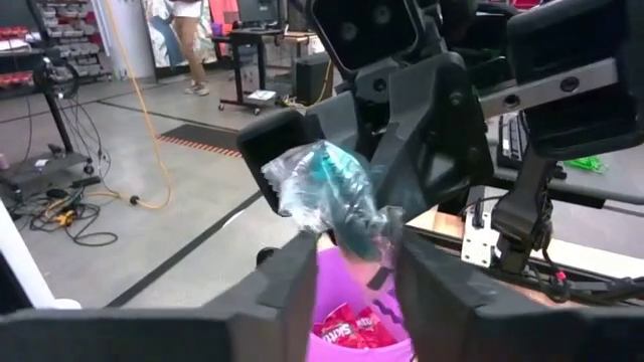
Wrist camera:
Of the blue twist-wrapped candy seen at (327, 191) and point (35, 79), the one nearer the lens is the blue twist-wrapped candy seen at (327, 191).
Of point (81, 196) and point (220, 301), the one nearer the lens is point (220, 301).
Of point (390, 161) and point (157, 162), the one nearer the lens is point (390, 161).
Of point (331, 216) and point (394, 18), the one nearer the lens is point (331, 216).
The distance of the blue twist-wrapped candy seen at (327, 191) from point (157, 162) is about 328 cm.
